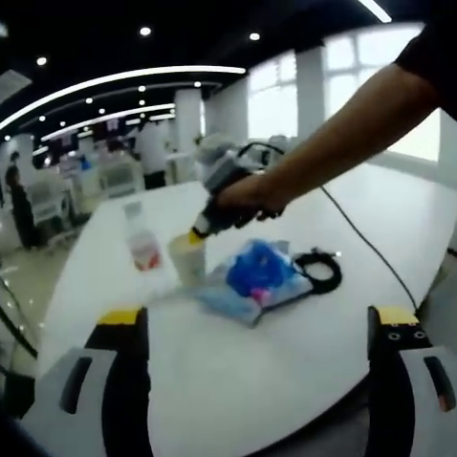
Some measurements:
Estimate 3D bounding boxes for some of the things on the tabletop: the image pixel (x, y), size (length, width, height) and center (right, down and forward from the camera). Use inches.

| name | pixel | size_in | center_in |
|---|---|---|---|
| light blue plastic package | [262, 276] | [8.3, 5.5, 2.0] | [1.8, 3.3, 13.5] |

